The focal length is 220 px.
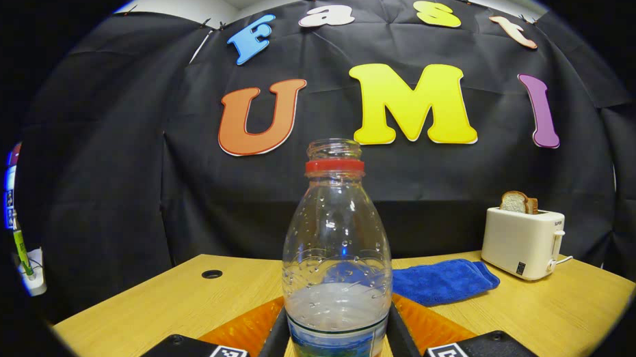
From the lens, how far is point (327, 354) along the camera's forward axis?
0.242 ft

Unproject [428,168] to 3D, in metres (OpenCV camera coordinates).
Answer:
(0.262, -0.033, 0.476)

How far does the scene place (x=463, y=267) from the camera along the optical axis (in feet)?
1.03

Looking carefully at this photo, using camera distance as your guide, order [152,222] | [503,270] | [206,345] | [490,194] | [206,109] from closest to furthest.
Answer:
[206,345] → [503,270] → [490,194] → [152,222] → [206,109]

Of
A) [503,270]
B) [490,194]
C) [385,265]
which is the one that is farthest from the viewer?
[490,194]

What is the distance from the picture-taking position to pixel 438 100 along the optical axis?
488mm

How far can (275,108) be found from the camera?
594mm

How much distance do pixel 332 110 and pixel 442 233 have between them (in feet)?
1.50

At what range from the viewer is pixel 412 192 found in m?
0.47

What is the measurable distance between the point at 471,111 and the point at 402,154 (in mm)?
262

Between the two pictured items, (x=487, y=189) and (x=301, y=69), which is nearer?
(x=487, y=189)

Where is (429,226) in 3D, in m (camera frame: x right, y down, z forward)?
(0.270, 0.128, 0.469)

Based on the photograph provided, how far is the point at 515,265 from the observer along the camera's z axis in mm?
271

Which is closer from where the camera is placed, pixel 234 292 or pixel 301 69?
pixel 234 292

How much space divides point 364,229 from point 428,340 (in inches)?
2.71

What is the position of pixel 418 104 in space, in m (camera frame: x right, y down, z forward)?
(0.250, -0.228, 0.497)

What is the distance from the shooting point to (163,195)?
2.021 feet

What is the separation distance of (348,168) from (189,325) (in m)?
0.34

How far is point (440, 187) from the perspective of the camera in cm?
46.5

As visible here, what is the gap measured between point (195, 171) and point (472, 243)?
846 millimetres

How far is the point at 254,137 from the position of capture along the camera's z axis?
589 mm

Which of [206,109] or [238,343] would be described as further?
[206,109]

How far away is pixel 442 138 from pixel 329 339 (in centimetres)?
54.4
